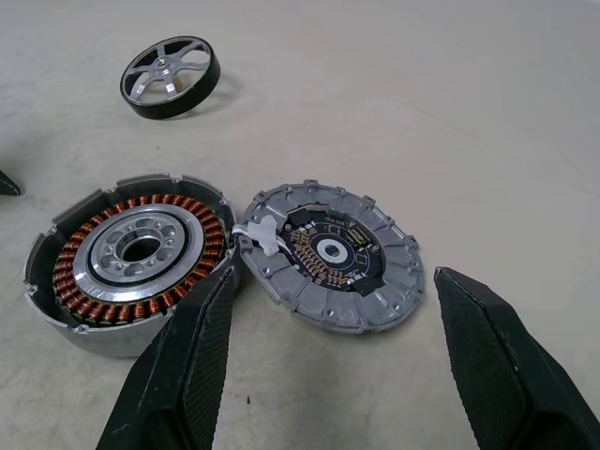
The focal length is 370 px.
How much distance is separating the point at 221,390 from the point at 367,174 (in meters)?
0.157

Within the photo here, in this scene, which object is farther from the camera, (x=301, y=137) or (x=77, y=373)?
(x=301, y=137)

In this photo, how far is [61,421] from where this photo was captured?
0.125 m

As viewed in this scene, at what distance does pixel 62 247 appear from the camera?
0.161 metres

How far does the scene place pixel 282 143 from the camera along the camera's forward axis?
0.241 m

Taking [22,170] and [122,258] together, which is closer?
[122,258]

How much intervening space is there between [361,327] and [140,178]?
12.4 centimetres

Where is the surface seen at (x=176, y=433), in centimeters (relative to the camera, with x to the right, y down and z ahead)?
(-2.0, 3.6, 6.4)

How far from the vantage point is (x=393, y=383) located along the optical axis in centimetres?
13.3

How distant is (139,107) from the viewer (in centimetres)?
26.5

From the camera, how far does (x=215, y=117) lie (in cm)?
26.9

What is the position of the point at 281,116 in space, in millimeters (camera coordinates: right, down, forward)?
(-9, -80, 265)

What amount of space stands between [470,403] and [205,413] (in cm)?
5.9

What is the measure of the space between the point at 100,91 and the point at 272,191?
0.735 feet

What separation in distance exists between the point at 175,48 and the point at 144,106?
0.070m

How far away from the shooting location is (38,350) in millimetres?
144

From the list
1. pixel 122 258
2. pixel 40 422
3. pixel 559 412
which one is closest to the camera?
pixel 559 412

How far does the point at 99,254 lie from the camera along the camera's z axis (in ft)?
0.499

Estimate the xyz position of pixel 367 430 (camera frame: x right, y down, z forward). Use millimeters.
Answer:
(24, 67, 122)

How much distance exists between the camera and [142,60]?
29.6cm

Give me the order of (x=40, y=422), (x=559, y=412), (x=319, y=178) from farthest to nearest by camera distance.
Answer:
(x=319, y=178) > (x=40, y=422) > (x=559, y=412)

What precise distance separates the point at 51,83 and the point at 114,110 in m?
0.088

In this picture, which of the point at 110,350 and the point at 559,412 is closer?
the point at 559,412
